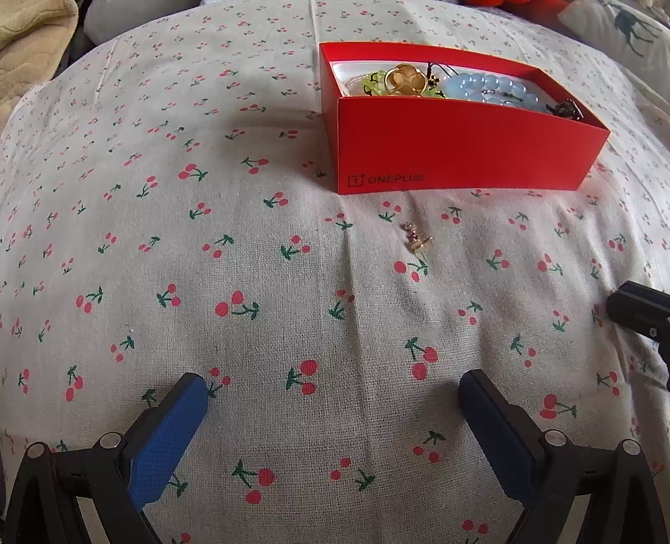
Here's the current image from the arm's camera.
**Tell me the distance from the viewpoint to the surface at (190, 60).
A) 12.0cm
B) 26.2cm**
B)

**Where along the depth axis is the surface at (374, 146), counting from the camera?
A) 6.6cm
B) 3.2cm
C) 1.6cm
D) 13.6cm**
D)

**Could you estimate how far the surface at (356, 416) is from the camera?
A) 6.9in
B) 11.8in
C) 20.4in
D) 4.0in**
D)

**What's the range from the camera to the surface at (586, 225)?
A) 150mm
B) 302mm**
A)

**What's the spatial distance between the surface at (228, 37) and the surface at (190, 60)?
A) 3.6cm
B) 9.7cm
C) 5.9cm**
C)

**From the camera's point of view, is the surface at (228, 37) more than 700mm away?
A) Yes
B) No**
B)

